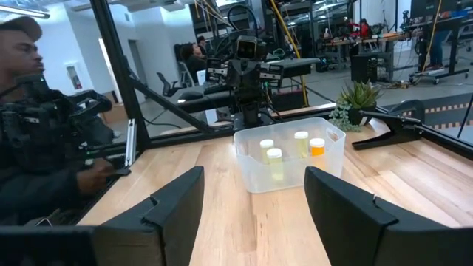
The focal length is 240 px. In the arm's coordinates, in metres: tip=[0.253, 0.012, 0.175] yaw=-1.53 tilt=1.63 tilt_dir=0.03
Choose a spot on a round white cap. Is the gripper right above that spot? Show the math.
Round white cap: at (318, 142)
Going straight down, the gripper lands: below the picture
Error right in the picture ≈ 0.124 m
Error up in the picture ≈ 0.315 m
Picture right, in the arm's axes = (cos(yaw), sin(yaw)) = (cos(-1.53), sin(-1.53)) = (0.041, -0.999)
Picture up, in the arm's axes = (-sin(yaw), cos(yaw)) = (0.999, 0.041)
Move = error right * picture right + error up * picture up = 0.124 * (0.041, -0.999) + 0.315 * (0.999, 0.041) = (0.320, -0.111) m
New position = tip + move = (0.253, 0.012) + (0.320, -0.111) = (0.573, -0.099) m
Length of the move = sqrt(0.320^2 + (-0.111)^2) = 0.339 m
Lined up (within 0.02 m)? 0.339 >= 0.02, so no
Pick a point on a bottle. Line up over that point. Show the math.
Bottle: at (275, 152)
Going straight down, the gripper lands: below the picture
Error right in the picture ≈ 0.042 m
Error up in the picture ≈ 0.303 m
Picture right, in the arm's axes = (cos(yaw), sin(yaw)) = (cos(-1.53), sin(-1.53)) = (0.041, -0.999)
Picture up, in the arm's axes = (-sin(yaw), cos(yaw)) = (0.999, 0.041)
Move = error right * picture right + error up * picture up = 0.042 * (0.041, -0.999) + 0.303 * (0.999, 0.041) = (0.304, -0.030) m
New position = tip + move = (0.253, 0.012) + (0.304, -0.030) = (0.557, -0.018) m
Length of the move = sqrt(0.304^2 + (-0.030)^2) = 0.305 m
Lined up already (within 0.02 m)? 0.305 >= 0.02, so no
